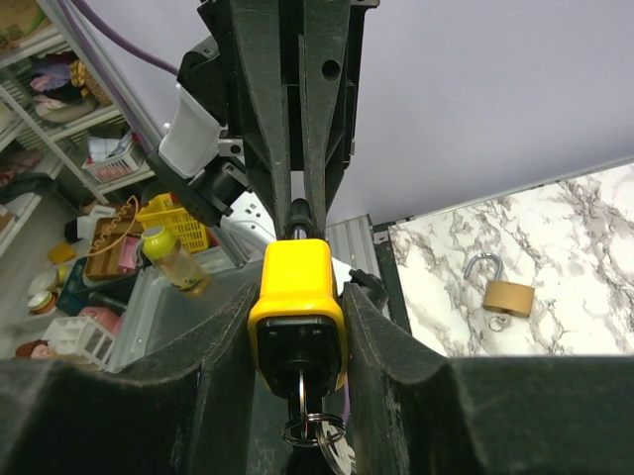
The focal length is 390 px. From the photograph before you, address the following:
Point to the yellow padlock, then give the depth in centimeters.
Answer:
(295, 275), 12.5 centimeters

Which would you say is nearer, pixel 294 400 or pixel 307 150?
pixel 294 400

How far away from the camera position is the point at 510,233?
0.695m

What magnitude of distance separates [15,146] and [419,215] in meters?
2.494

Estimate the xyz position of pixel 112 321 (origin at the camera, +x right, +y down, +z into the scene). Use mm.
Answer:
(-1028, 405, 1915)

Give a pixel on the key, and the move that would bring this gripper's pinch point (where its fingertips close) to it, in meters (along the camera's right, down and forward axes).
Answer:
(302,402), offset (0.001, 0.025, -0.042)

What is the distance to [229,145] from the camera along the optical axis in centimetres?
22.4

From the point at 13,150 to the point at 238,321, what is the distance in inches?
110.76

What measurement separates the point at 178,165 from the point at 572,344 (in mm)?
580

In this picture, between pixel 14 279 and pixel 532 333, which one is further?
pixel 14 279

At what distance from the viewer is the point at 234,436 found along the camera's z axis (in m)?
0.096

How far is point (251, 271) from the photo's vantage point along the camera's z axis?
84.9 centimetres

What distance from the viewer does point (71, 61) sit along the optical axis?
1.859 metres

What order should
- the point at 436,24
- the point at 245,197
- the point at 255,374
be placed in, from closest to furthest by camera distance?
the point at 255,374 → the point at 245,197 → the point at 436,24

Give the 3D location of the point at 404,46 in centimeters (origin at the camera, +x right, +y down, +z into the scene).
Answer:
(13.3, -30.4, 60.6)

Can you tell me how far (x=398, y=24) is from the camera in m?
0.583

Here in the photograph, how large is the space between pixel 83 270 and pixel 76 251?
417 mm

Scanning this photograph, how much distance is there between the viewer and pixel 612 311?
54.8 centimetres

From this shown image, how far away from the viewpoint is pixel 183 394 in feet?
0.205
